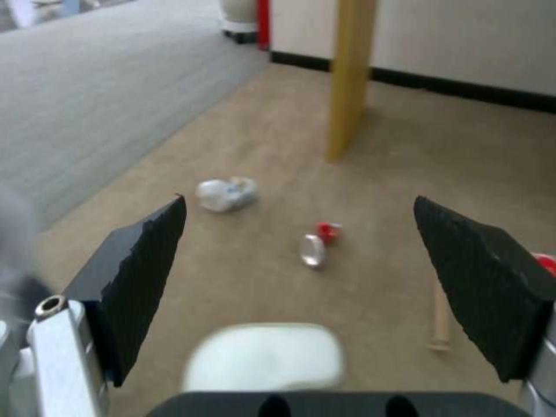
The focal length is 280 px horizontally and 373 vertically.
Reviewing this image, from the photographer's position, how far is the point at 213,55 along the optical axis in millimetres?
1631

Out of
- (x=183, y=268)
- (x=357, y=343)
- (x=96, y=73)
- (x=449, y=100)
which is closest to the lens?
(x=357, y=343)

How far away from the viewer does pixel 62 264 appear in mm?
632

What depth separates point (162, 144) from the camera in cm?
96.9

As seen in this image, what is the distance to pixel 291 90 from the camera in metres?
1.254

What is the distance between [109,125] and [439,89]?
53.60 inches

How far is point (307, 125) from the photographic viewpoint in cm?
102.9

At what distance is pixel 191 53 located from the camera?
66.00 inches

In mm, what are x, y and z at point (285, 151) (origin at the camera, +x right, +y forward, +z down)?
(23, 918, -138)

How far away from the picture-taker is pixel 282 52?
1.454 metres

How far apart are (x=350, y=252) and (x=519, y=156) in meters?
0.668

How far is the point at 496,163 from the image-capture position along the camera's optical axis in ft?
2.750

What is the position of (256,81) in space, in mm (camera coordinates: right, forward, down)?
(-105, 1331, -451)

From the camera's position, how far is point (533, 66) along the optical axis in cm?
101.7

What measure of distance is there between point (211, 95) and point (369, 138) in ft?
2.316

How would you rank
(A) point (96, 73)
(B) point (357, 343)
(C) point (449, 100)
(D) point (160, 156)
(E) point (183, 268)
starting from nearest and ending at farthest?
(B) point (357, 343), (E) point (183, 268), (D) point (160, 156), (C) point (449, 100), (A) point (96, 73)

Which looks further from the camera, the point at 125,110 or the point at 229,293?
the point at 125,110

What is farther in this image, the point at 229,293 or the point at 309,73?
the point at 309,73

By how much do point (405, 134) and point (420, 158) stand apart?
0.131m

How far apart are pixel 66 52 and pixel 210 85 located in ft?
3.800

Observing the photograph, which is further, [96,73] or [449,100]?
[96,73]

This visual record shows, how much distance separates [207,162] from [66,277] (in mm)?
429

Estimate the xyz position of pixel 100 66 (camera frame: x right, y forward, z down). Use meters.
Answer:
(-1.007, 1.563, -0.597)
